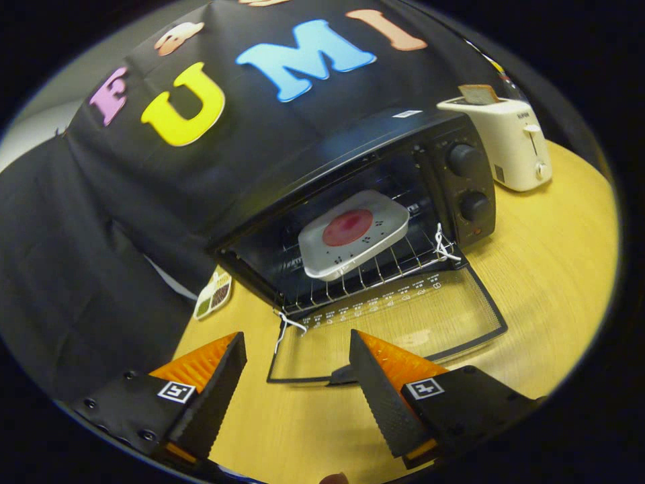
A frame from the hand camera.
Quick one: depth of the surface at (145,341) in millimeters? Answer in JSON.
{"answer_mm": 403}
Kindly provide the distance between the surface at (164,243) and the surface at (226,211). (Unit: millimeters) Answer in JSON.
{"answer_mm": 335}
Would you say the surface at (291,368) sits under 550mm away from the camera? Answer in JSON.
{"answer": true}
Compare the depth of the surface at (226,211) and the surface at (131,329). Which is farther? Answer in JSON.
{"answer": "surface at (226,211)"}
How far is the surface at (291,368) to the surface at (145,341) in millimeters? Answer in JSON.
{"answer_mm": 531}
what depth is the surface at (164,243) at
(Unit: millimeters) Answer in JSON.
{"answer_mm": 700}
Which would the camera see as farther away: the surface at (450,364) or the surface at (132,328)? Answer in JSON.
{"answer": "surface at (132,328)"}
